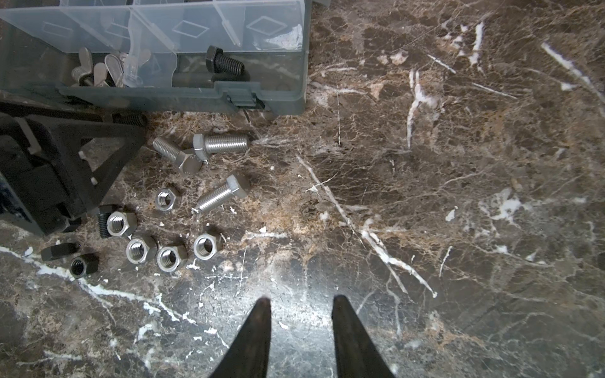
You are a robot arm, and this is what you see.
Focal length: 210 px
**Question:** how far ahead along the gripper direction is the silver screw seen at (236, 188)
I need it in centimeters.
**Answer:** 10.9 cm.

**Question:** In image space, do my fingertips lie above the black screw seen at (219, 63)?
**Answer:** No.

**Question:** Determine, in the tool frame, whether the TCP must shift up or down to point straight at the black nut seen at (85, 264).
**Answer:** Down.

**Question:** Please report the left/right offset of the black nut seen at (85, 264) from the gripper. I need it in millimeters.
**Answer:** Left 225 mm.

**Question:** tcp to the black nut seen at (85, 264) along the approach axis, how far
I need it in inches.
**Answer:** 3.9 in.

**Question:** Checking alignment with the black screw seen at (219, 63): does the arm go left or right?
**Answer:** Left.

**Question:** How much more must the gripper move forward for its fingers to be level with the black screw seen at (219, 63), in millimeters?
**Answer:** 175 mm.

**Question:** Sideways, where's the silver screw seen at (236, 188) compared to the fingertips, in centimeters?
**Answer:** Left 6.0 cm.

